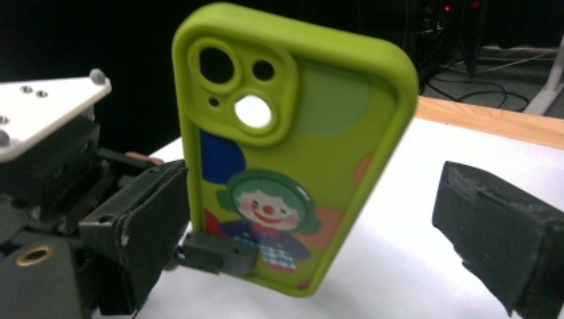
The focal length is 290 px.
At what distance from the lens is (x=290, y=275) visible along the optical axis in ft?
0.51

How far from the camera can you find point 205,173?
0.12 meters

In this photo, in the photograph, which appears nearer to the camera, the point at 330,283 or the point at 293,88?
the point at 293,88

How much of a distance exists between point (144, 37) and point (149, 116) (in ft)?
0.86

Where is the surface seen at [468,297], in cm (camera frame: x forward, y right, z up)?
(23.2, 15.2, -11.2)

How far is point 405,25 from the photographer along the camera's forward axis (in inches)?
54.68

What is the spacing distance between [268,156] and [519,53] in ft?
7.43

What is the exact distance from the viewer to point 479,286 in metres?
0.24

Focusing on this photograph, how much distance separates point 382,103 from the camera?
0.283ft

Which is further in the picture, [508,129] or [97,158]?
[508,129]

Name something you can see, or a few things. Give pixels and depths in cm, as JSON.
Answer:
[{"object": "case", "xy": [291, 153], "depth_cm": 10.6}]

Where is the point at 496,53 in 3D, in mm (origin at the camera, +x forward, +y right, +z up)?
(1799, 1352, 659)

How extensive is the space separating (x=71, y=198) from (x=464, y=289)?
11.43 inches

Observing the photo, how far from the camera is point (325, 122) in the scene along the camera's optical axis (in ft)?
0.31

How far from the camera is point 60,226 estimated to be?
142 millimetres

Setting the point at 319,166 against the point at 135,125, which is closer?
the point at 319,166

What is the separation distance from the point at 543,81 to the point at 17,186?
79.99 inches

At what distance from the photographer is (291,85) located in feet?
0.29
